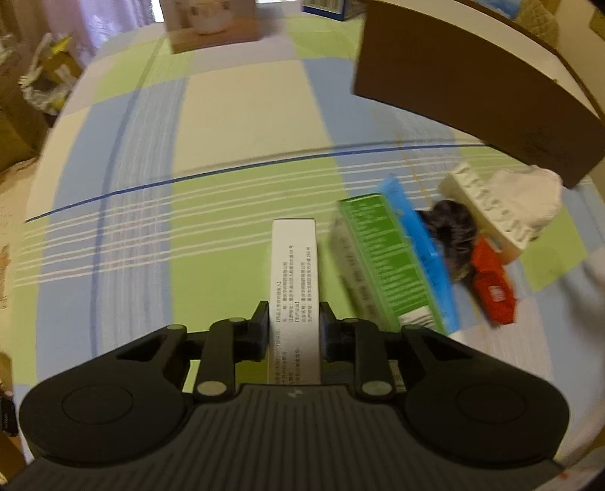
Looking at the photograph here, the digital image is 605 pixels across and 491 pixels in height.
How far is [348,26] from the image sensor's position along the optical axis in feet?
1.232

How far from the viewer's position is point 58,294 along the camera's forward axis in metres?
0.177

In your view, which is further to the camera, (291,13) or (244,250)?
(291,13)

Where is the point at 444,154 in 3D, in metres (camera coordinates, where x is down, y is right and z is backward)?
(-0.088, 0.153, -0.251)

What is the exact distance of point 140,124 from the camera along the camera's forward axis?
0.852 feet

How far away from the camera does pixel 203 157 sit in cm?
23.9

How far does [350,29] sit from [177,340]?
0.499m

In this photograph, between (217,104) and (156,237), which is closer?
(156,237)

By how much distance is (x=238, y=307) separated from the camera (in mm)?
184

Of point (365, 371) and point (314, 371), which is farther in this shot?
point (314, 371)

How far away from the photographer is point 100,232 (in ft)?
0.672

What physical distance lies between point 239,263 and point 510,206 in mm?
232

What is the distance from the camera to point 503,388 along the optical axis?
0.163ft

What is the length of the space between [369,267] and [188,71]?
337mm

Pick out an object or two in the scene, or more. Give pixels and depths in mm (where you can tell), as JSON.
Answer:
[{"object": "checked tablecloth", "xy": [235, 125], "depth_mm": 257}, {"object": "blue box", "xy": [424, 261]}, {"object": "green box", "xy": [378, 261], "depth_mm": 139}, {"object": "red packet", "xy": [494, 287], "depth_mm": 161}, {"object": "cream ribbed box", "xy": [488, 212], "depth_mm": 173}, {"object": "slim white carton", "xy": [294, 264], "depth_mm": 142}]

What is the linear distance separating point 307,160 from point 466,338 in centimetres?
19.6

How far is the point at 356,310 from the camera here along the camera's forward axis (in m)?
0.172

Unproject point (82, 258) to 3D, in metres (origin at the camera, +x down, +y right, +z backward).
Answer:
(0.016, -0.184, -0.193)
